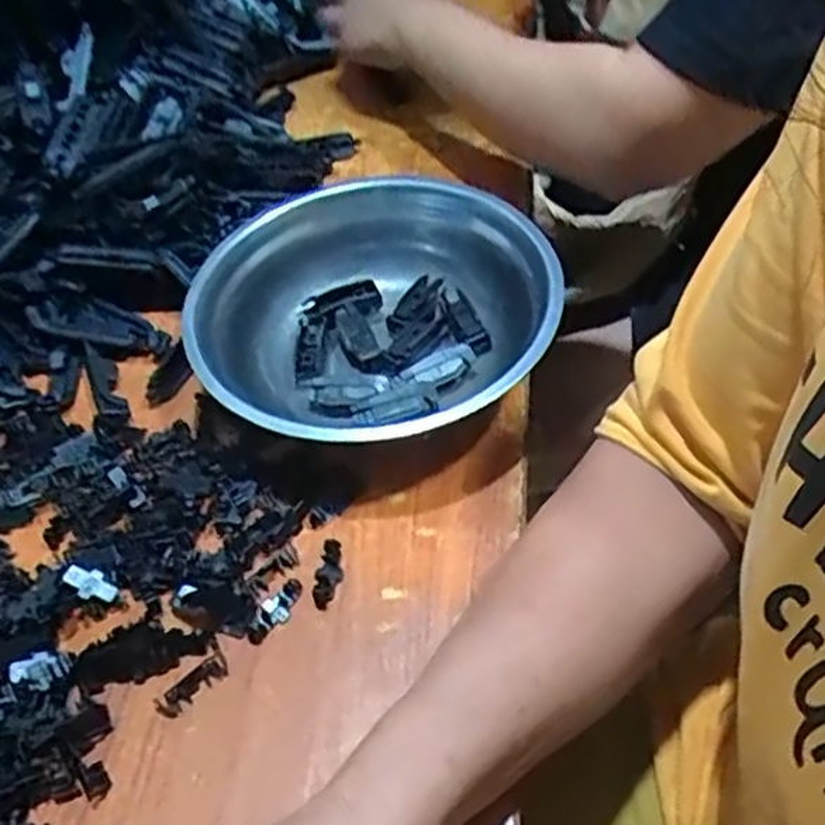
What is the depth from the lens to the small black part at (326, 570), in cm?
40.0
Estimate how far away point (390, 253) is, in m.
0.439
